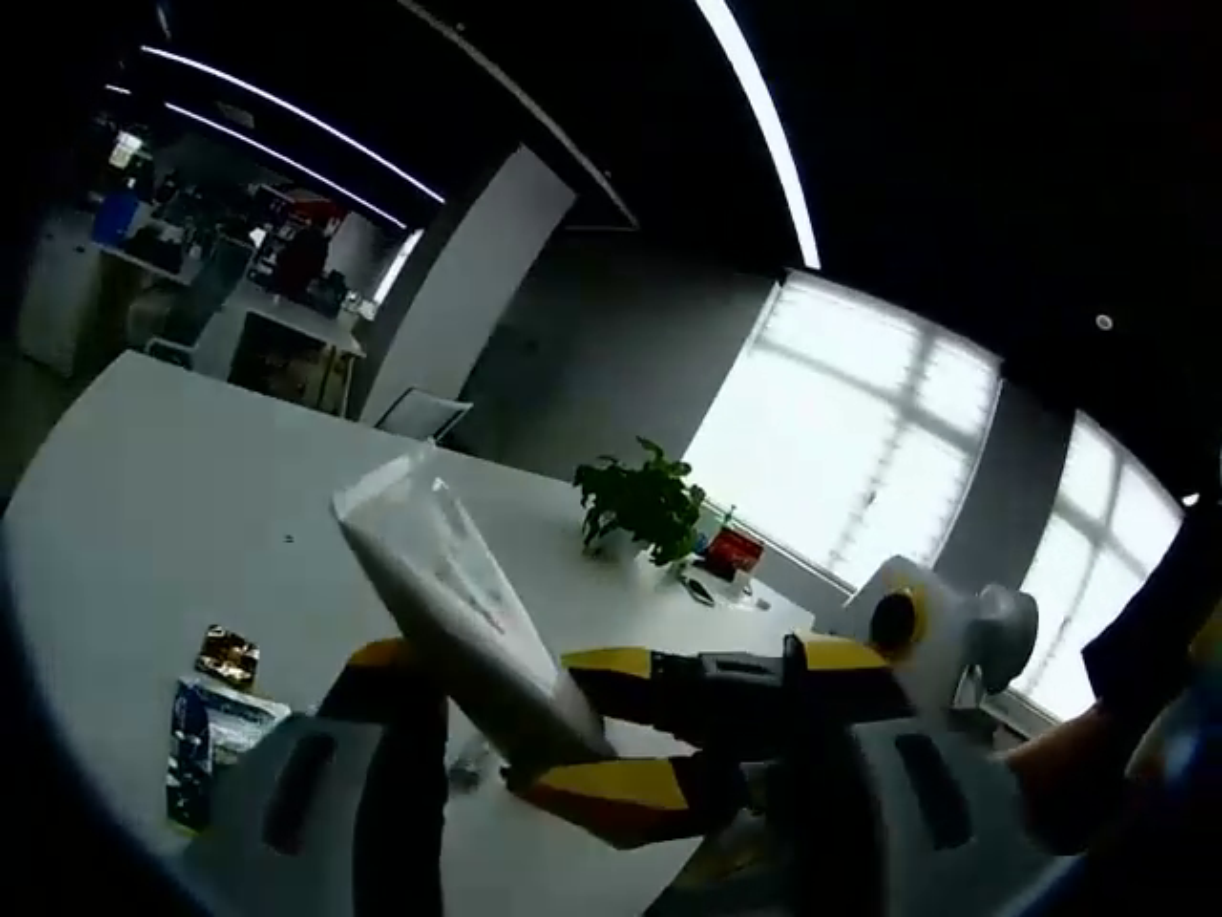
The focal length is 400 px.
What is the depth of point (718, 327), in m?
2.735
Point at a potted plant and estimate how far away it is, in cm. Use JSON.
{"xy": [646, 501], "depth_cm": 102.9}
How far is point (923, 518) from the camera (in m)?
1.886
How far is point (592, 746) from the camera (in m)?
0.095
